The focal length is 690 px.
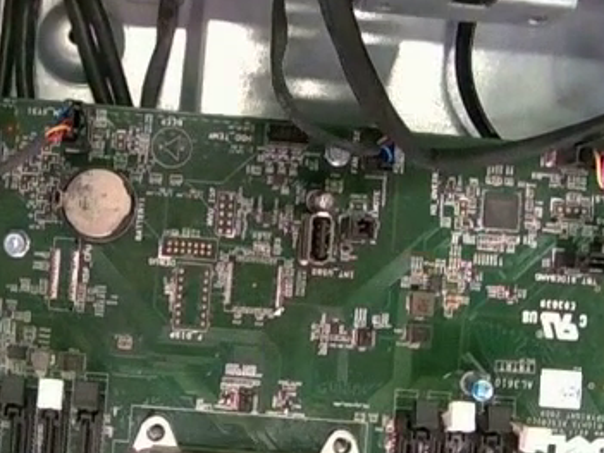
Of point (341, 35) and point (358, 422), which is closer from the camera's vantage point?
point (341, 35)

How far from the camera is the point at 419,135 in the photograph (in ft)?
0.72

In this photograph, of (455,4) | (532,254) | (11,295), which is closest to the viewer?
(455,4)

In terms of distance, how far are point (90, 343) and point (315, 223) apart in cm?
7.6

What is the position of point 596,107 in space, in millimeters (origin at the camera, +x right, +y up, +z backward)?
(97, 40, -242)

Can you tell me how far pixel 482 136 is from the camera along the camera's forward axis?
0.23 metres

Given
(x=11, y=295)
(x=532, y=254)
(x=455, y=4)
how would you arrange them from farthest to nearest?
(x=532, y=254)
(x=11, y=295)
(x=455, y=4)

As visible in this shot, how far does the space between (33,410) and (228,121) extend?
0.10m

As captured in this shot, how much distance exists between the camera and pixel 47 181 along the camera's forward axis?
7.80 inches

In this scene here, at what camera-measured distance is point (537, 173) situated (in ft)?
0.73

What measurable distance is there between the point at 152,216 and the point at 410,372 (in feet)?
0.30

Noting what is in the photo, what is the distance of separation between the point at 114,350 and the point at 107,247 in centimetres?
3.1

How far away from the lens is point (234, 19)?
224 mm

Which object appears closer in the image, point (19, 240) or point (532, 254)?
point (19, 240)

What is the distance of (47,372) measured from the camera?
195 millimetres

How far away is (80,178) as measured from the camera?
194 millimetres

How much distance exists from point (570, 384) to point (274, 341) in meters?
0.09

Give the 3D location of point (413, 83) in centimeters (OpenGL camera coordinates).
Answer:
(3.6, 4.7, -23.3)

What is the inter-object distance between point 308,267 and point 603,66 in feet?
0.40

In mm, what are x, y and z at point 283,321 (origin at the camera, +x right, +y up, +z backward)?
(-6, -29, -208)

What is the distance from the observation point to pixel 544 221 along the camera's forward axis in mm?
223

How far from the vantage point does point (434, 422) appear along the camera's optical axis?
193 millimetres
